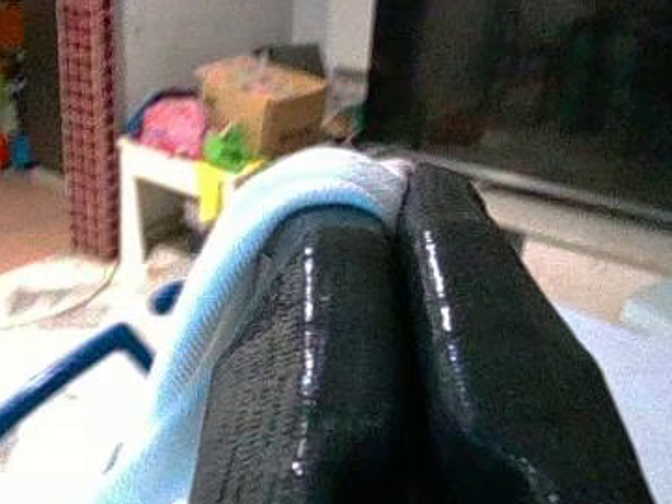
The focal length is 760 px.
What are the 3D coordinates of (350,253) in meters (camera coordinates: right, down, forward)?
(0.001, 0.000, 0.074)

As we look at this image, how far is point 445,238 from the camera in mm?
76

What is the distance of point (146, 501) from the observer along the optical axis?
102mm

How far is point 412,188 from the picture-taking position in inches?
3.49

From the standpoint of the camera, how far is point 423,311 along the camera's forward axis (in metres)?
0.069

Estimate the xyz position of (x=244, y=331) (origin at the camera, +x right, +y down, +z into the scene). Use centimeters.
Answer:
(-0.8, 0.7, 6.7)

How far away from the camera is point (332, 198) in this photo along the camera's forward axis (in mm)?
85

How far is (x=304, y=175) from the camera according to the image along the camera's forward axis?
8.9 cm

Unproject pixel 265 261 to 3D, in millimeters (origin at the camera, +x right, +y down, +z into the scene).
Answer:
(-8, 1, 88)

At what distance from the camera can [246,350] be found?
0.066 m

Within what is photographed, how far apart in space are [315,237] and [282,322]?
13mm

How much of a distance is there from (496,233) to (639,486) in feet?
0.088

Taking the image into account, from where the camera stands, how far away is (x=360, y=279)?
2.77 inches

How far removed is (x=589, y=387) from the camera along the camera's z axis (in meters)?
0.064
